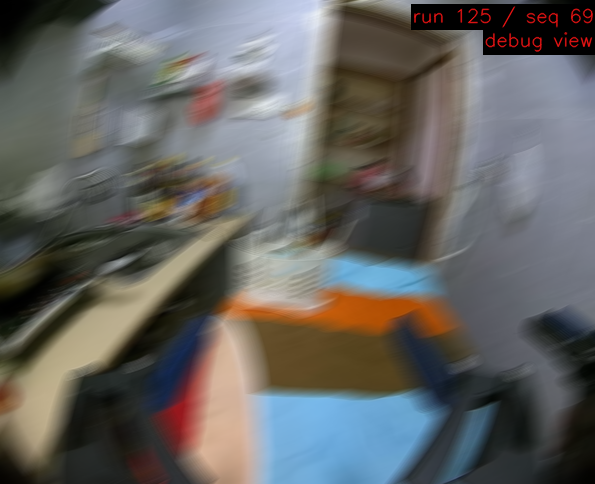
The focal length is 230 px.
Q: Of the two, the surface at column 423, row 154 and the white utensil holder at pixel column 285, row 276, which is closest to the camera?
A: the white utensil holder at pixel column 285, row 276
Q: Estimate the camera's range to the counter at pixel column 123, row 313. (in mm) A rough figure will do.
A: around 339 millimeters
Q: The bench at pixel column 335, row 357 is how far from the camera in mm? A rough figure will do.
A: around 341 millimeters
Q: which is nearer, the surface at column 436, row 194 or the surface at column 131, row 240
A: the surface at column 131, row 240
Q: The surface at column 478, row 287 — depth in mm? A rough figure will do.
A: around 764 millimeters
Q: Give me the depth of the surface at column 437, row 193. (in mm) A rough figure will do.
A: around 1008 millimeters
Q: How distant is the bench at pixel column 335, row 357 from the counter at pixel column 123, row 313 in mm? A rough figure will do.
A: around 407 millimeters
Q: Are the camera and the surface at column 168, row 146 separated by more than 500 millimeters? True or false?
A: true
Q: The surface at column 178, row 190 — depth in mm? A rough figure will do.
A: around 904 millimeters
